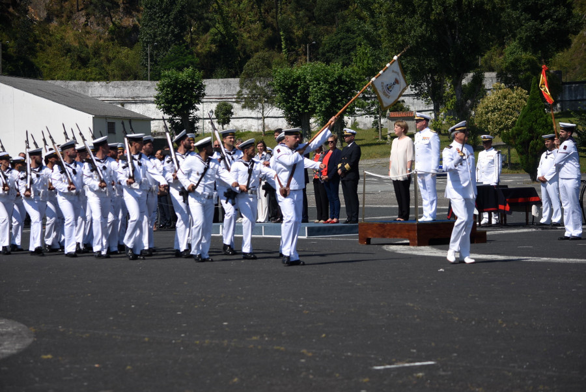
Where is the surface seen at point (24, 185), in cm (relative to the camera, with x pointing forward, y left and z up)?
(1518, 502, 19)

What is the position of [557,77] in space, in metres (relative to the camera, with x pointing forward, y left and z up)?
(70.00, -22.82, 10.22)

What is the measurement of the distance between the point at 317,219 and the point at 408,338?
13.1m

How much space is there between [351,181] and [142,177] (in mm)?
5793

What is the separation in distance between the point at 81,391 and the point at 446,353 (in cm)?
271

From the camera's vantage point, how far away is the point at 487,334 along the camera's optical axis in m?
6.86

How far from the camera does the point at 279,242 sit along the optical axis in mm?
16188

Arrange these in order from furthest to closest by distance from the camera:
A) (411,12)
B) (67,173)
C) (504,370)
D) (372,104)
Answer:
(372,104) > (411,12) > (67,173) > (504,370)

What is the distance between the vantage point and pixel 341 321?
24.7ft

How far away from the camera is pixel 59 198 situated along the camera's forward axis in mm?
14570

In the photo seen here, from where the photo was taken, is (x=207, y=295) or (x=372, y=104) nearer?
(x=207, y=295)

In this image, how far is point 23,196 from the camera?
49.4 feet

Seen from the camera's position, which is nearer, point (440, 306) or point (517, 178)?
point (440, 306)

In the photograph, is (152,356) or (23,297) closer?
(152,356)

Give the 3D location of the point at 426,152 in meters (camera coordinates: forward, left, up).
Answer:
(15.31, -2.52, 0.81)

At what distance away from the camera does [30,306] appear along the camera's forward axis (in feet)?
28.4

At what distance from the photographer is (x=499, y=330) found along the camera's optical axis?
7000mm

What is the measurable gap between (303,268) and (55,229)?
6.13 m

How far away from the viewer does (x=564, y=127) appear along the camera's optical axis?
15.8m

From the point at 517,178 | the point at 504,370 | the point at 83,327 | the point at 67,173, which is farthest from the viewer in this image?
the point at 517,178

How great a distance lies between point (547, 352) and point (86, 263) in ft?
27.7

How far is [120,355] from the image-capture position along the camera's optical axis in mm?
6285

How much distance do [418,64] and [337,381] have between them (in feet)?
167
